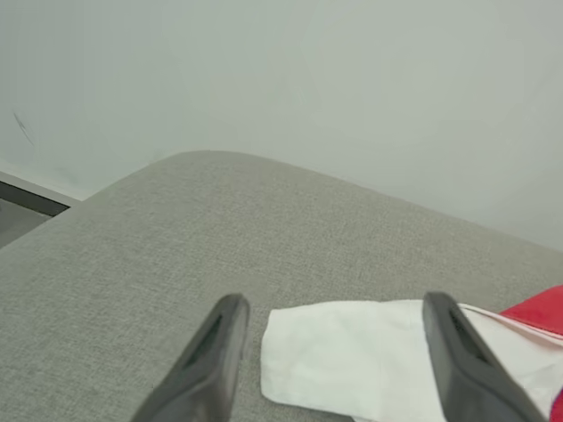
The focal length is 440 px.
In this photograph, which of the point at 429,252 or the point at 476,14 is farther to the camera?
the point at 476,14

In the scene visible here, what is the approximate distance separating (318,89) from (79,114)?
0.400m

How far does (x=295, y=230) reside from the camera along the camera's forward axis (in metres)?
0.315

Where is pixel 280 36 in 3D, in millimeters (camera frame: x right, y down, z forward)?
(-1, -220, 573)

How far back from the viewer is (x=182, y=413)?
7.0 centimetres

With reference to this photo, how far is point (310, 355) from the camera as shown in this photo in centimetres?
18.6

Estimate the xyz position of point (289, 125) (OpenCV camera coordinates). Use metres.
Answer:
(0.011, -0.117, 0.619)

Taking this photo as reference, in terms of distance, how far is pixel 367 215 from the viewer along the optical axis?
352mm

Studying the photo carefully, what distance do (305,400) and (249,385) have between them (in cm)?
2.8

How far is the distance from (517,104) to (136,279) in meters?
0.469

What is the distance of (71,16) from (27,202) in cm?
36.5

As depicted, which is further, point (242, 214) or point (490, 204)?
point (490, 204)

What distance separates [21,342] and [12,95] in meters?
0.692

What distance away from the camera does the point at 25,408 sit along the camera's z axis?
18.2 cm

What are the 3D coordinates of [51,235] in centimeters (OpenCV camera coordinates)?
(-14.8, 1.6, 29.8)

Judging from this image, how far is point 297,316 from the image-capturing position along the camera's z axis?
19.4cm

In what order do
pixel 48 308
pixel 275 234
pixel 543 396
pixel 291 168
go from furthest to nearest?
pixel 291 168 > pixel 275 234 > pixel 48 308 > pixel 543 396

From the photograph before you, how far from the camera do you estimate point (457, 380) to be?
0.242 feet

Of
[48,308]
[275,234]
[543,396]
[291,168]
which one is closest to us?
[543,396]

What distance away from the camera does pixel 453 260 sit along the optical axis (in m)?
0.309

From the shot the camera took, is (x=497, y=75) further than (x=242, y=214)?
Yes

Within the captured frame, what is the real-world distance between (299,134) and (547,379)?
49.4cm

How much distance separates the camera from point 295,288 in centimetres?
25.6
